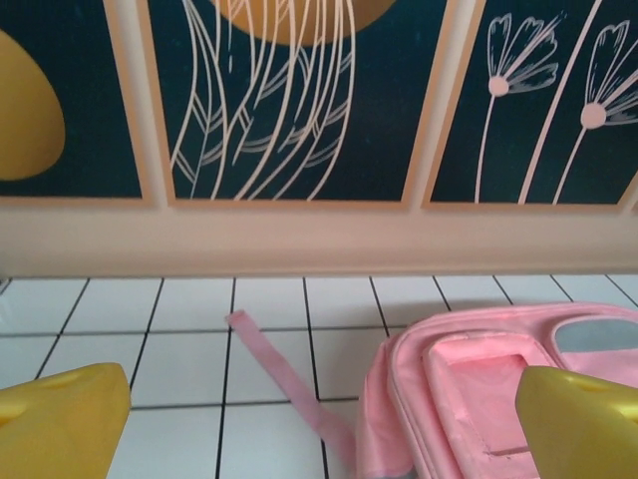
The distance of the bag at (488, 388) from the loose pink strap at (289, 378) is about 8 in.
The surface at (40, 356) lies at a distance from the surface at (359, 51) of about 19 in.
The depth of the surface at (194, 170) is 20 in.
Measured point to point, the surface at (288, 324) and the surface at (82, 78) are 14 in apart.
